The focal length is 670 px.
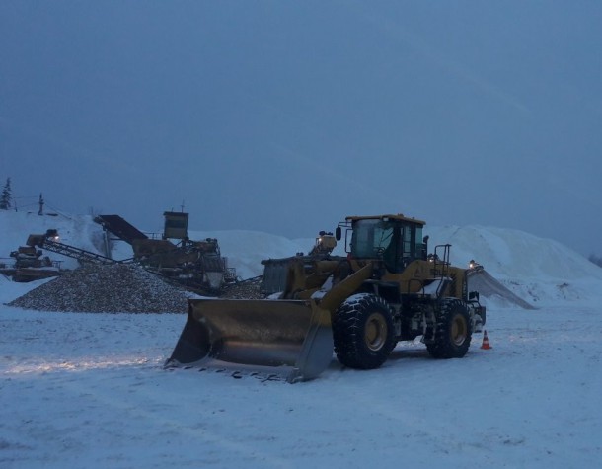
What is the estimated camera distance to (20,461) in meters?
5.39

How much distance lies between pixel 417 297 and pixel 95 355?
598cm

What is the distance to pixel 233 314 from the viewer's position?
11.1 m

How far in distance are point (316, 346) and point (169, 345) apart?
5.23 meters

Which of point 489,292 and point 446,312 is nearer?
point 446,312

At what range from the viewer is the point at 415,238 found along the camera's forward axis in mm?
13102

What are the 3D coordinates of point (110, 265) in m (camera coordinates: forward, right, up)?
(24.95, -7.10, -1.14)

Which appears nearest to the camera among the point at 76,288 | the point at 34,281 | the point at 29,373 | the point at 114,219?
the point at 29,373

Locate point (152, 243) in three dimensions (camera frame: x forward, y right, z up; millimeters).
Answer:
(36156, -8004, -479)

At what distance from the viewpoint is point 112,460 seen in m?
5.45

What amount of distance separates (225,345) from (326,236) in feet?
10.5

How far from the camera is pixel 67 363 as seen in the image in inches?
418

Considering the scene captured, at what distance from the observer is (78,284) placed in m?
22.8

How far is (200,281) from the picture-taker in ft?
105

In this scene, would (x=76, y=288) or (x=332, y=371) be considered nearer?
(x=332, y=371)

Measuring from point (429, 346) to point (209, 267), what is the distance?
20.5 meters

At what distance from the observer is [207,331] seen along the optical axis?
11.5 m

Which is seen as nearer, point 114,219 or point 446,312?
point 446,312

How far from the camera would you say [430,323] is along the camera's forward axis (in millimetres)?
12953

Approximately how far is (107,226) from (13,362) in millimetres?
41286

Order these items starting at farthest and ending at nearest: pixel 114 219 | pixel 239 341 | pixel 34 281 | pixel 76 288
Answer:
pixel 114 219
pixel 34 281
pixel 76 288
pixel 239 341

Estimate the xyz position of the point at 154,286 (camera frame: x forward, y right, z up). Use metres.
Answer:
(23.67, -5.17, -1.85)

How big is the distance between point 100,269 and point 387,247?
47.4ft
